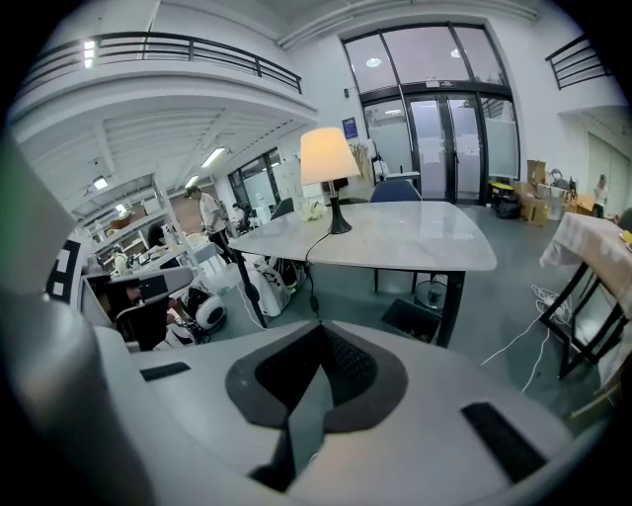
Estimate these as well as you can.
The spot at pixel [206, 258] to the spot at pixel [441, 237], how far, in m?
2.814 m
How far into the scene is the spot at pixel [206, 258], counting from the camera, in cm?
210.2 cm
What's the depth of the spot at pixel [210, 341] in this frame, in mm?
1027 mm
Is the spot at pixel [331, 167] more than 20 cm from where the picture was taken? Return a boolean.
true
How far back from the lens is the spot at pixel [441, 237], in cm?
36.7 cm
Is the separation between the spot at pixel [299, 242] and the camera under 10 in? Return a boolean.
false
